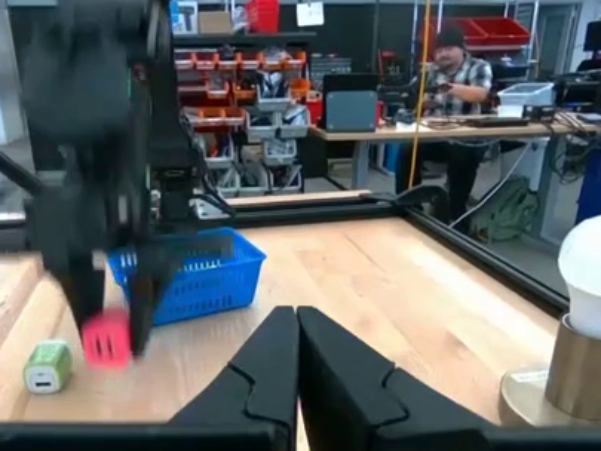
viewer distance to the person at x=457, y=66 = 2803 millimeters
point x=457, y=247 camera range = 669 millimeters
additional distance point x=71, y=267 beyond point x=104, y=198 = 49 millimeters
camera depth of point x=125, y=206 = 307 millimeters
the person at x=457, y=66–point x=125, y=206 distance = 2817 millimeters
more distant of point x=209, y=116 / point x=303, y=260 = point x=209, y=116
